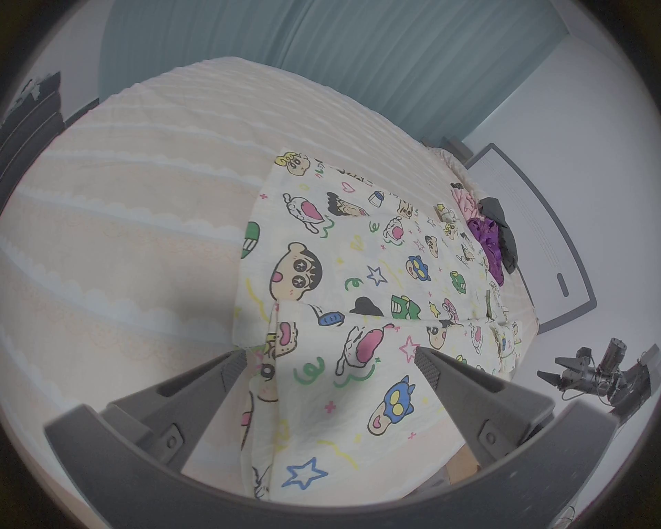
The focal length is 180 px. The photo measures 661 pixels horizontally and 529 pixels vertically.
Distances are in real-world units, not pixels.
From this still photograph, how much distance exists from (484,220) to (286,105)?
74.4 cm

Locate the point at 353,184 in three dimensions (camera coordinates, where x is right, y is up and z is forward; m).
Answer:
(0.036, 0.121, 0.256)

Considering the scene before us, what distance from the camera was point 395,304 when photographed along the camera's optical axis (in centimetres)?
17.8

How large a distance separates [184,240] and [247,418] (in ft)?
0.426

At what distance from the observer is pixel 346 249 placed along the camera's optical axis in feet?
0.600

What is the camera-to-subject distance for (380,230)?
0.766ft

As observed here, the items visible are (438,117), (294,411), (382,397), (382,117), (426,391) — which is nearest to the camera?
(294,411)

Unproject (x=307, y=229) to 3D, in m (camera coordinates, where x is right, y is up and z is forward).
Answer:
(-0.021, 0.034, 0.168)

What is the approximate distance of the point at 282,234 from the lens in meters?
0.154

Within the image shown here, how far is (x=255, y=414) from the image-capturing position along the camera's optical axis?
7.8cm

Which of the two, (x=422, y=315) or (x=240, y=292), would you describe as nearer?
(x=240, y=292)

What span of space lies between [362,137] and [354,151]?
14.2cm

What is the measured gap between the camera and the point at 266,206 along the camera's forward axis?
0.164m

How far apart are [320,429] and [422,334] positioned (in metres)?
0.133

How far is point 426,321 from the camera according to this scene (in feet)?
0.577

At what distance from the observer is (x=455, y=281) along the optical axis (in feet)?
0.923

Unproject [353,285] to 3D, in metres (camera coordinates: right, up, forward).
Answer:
(0.022, -0.019, 0.164)

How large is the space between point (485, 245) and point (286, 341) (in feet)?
2.227

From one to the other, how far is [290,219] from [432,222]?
29.9cm

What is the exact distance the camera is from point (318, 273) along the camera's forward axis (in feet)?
0.493

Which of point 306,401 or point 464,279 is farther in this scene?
point 464,279

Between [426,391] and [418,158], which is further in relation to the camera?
[418,158]

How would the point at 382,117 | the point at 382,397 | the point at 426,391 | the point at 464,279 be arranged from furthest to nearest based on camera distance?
the point at 382,117, the point at 464,279, the point at 426,391, the point at 382,397
